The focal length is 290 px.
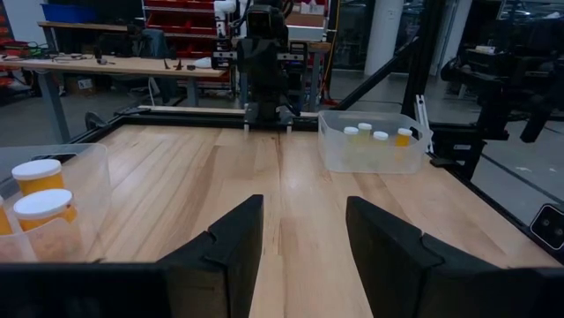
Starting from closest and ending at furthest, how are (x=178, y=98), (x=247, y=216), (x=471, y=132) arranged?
(x=247, y=216), (x=471, y=132), (x=178, y=98)

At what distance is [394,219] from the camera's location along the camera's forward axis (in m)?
0.083

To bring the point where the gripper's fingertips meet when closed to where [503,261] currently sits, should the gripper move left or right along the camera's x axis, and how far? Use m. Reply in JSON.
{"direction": "right", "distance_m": 0.257}

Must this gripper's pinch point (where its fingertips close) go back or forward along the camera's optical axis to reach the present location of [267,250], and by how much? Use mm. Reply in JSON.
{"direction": "forward", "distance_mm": 226}

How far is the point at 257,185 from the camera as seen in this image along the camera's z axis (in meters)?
0.472

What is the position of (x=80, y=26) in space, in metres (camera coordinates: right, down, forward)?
(-1.976, -1.312, 2.737)

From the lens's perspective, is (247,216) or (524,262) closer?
(247,216)

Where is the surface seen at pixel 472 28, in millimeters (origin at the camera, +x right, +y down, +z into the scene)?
(2464, -1733, 3688)

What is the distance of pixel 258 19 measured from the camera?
0.521 metres

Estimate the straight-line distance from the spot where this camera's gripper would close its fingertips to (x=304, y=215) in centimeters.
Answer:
30.0

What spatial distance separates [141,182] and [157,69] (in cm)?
157.9

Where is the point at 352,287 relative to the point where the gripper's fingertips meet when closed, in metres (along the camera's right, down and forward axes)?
(0.061, 0.112, 0.186)

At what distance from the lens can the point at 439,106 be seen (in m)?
3.570

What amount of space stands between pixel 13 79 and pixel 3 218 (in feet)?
13.540

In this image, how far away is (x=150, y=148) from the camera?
0.570 meters

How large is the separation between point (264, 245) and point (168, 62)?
2064 millimetres

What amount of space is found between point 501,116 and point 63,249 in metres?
0.857

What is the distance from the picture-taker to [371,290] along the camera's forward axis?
0.277 ft

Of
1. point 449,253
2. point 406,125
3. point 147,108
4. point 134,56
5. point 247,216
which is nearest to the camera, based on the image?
point 449,253

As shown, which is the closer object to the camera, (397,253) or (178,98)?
(397,253)

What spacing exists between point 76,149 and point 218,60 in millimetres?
305

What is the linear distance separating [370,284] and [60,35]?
3863 millimetres

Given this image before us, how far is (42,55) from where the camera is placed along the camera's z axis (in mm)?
1946

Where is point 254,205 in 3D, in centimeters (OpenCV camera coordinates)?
(-1.0, 1.5, 9.5)

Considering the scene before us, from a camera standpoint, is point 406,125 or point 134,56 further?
point 134,56

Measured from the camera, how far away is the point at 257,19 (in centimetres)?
52.0

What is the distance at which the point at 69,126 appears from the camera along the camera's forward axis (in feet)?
8.116
